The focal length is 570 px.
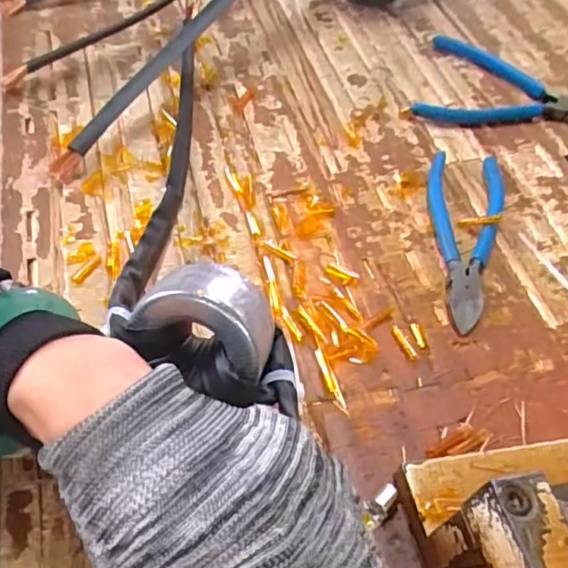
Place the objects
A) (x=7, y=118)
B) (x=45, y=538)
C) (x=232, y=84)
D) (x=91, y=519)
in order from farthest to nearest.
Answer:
(x=232, y=84) → (x=7, y=118) → (x=45, y=538) → (x=91, y=519)

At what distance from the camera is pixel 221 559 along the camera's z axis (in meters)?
0.150

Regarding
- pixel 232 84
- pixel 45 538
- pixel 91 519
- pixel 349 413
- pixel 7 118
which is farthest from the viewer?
pixel 232 84

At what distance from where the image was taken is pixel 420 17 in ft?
1.817

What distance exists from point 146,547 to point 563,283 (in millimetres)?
318

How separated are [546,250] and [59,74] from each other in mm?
385

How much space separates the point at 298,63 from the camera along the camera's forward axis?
490 millimetres

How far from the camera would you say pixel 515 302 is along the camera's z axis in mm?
365

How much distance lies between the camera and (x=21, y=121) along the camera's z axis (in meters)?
0.407

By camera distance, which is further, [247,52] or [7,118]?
[247,52]

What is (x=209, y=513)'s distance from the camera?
0.153 metres

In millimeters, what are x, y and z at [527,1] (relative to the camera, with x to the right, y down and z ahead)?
(230, -270, 592)

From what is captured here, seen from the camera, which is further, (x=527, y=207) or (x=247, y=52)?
(x=247, y=52)

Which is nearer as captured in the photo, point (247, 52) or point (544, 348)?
point (544, 348)

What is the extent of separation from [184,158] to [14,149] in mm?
121

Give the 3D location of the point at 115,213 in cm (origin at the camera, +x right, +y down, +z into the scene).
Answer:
(-11.2, -4.6, 37.0)

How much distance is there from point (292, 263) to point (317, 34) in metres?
0.264

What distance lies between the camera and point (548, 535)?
0.191 meters

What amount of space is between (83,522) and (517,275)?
0.308 metres

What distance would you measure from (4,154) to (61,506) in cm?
25.4

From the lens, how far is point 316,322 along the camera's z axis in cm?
33.6

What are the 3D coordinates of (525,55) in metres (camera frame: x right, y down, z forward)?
(0.208, -0.199, 0.538)

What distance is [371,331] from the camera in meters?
0.334
